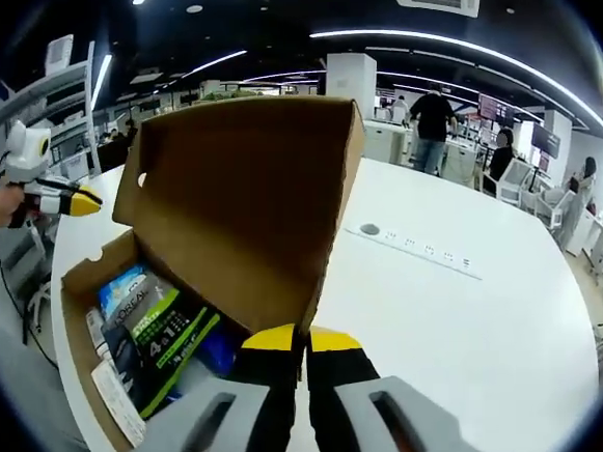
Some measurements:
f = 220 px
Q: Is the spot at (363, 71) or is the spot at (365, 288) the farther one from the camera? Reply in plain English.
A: Farther: the spot at (363, 71)
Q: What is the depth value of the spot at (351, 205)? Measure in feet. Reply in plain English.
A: Looks like 1.7 ft.
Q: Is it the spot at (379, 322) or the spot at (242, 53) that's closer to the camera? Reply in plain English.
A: The spot at (379, 322), I think.
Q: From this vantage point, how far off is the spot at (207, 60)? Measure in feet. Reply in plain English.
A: Roughly 13.6 ft.
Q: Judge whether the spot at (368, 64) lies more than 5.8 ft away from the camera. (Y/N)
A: Y
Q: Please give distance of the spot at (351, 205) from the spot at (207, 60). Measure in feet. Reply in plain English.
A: It comes to 20.5 ft.
